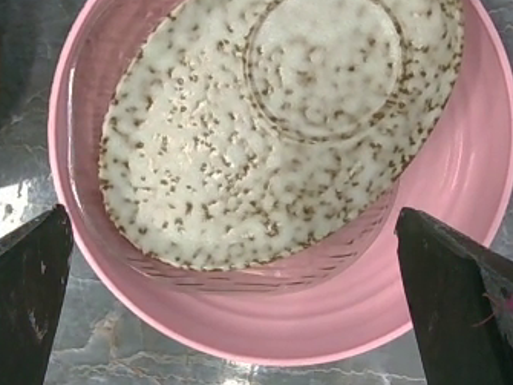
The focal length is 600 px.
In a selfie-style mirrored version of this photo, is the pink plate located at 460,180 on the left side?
Yes

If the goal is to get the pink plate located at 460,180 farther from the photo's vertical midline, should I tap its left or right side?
Left

